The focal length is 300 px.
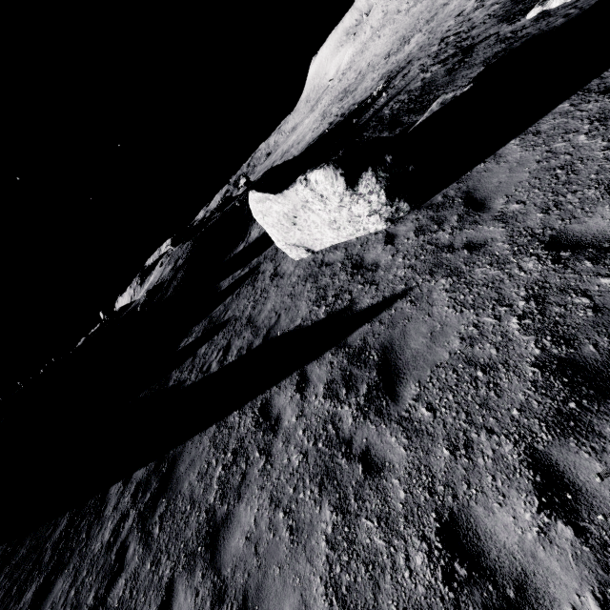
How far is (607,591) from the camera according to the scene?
229 centimetres

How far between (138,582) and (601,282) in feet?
28.5

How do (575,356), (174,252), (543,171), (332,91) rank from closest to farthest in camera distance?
(575,356), (543,171), (174,252), (332,91)

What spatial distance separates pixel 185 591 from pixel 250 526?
1447 mm

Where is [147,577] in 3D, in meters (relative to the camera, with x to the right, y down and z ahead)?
(-2.84, 4.89, 5.48)

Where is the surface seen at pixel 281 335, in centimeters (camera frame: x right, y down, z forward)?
(-61, 81, 795)

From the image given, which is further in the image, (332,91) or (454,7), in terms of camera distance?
(332,91)

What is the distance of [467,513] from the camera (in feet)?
10.3

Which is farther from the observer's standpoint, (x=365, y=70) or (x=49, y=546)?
(x=365, y=70)

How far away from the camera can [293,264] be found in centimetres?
1073

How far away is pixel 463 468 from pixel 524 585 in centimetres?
99

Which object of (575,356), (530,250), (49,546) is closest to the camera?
(575,356)

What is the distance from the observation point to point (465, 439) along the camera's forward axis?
357 centimetres

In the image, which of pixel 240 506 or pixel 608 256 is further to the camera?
pixel 240 506

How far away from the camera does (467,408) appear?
3.79 m

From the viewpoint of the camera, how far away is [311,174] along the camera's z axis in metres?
7.88

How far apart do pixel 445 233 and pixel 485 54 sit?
11656 mm

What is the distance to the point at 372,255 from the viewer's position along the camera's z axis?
761cm

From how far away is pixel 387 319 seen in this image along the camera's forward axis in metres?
5.75

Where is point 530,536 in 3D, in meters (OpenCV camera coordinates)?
(2.02, 2.07, 2.74)

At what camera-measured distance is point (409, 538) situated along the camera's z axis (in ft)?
10.9

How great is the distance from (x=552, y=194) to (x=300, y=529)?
6529 mm

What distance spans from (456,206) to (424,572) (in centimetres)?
638
